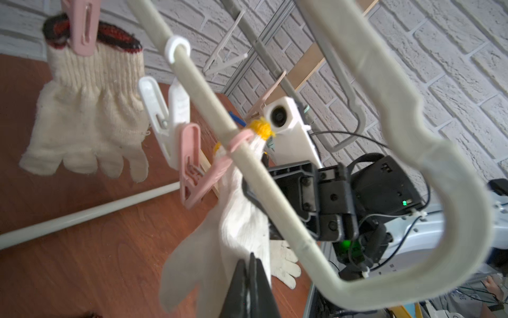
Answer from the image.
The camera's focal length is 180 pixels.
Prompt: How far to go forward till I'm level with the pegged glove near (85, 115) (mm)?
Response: 120mm from the fingertips.

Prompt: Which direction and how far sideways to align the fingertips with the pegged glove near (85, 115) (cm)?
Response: Roughly 16.8cm to the left for the pegged glove near (85, 115).

